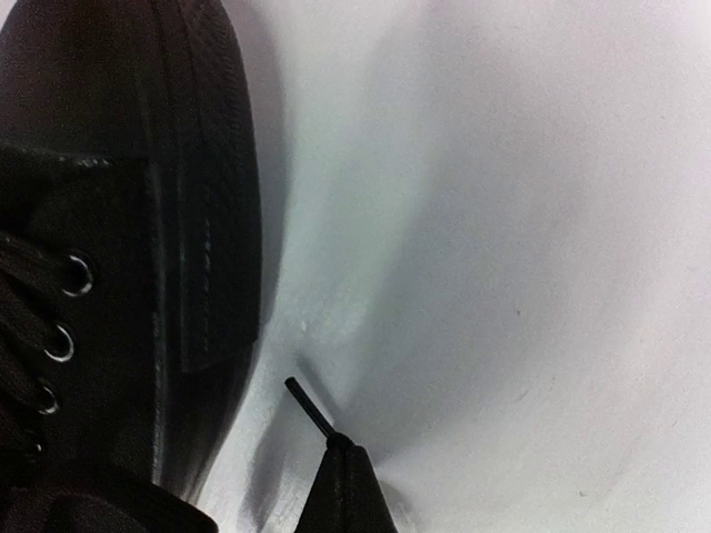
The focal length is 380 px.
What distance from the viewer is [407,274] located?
3.47 inches

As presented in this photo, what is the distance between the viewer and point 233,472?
0.101 m

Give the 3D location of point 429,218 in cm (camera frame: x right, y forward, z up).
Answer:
(1.9, 8.6, 1.1)

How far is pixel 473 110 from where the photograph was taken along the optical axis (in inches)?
3.23

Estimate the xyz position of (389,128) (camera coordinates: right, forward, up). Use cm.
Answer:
(1.0, 8.5, 3.3)

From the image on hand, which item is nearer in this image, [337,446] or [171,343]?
[171,343]

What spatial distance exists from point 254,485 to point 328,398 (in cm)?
4.0

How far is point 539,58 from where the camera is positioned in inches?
3.08

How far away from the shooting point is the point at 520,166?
82 millimetres

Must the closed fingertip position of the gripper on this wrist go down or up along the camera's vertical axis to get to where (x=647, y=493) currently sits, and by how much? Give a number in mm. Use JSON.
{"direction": "down", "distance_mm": 23}

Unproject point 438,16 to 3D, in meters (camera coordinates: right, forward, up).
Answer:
(0.023, 0.081, 0.063)

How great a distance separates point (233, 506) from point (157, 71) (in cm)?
12.0

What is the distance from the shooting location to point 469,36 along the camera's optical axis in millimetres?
80

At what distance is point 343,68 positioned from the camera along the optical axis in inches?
3.35

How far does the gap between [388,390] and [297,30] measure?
0.095 meters

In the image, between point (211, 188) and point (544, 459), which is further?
point (544, 459)

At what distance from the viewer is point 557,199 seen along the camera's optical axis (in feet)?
0.267

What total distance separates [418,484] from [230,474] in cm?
5.6

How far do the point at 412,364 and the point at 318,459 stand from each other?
0.038 m

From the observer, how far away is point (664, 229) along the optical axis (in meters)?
0.077

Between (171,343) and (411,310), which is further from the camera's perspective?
(411,310)

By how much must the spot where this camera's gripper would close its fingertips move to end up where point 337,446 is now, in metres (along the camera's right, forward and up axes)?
(-0.005, -0.005, 0.006)

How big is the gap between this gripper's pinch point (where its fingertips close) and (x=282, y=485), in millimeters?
25

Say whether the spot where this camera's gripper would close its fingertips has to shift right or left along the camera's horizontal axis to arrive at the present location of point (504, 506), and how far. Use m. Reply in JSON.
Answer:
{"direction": "right", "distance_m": 0.044}

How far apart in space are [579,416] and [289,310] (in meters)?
0.083
